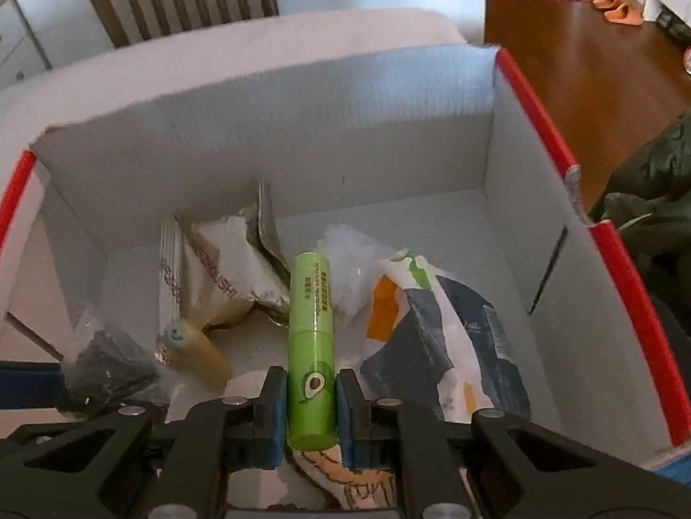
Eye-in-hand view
Prompt: Not the length, the width: how wide is the green tube?
Response: About 1.4 centimetres, judging by the image.

Prompt: Estimate the camera's range to the green tube.
Response: 15.0 centimetres, roughly.

